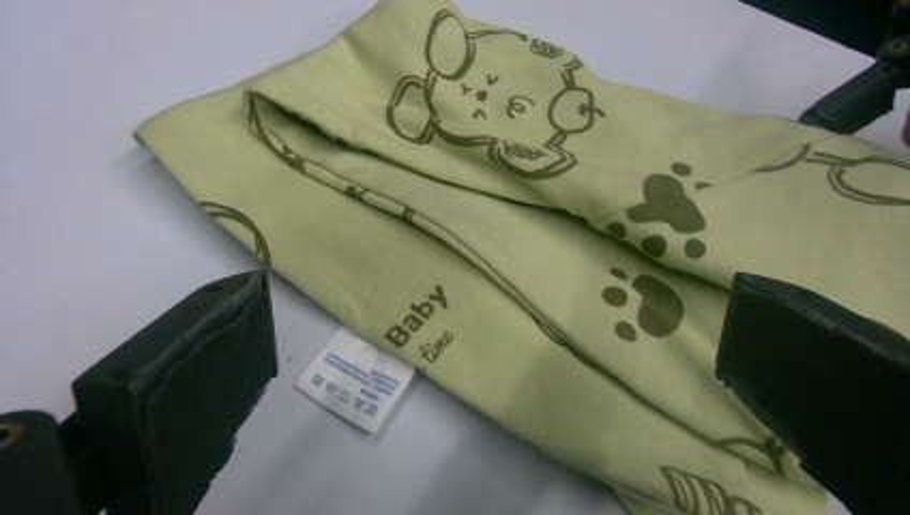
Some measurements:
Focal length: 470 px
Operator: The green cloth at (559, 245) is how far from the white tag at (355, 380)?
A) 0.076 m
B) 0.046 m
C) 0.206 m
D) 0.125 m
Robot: A
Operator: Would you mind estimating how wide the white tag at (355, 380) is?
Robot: 0.026 m
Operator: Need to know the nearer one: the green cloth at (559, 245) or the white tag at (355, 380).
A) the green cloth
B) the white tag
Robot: B
